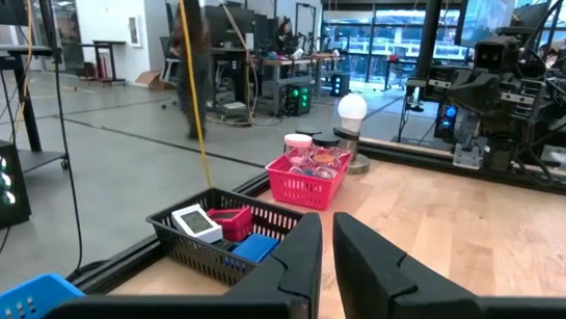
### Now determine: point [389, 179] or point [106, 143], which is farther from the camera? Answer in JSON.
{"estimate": "point [106, 143]"}

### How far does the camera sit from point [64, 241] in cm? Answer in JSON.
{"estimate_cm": 185.0}

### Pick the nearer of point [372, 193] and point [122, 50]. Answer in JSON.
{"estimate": "point [372, 193]"}

